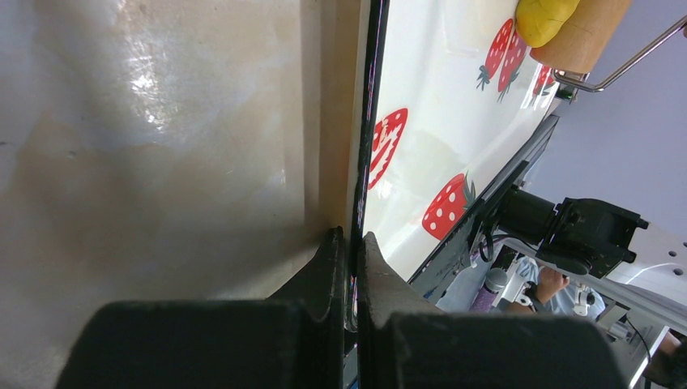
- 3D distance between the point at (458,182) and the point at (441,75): 5 inches
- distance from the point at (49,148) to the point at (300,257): 4 inches
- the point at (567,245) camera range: 16 inches
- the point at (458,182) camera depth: 11 inches
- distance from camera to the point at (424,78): 6 inches
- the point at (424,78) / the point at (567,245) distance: 15 inches
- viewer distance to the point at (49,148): 2 inches
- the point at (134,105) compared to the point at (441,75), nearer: the point at (134,105)
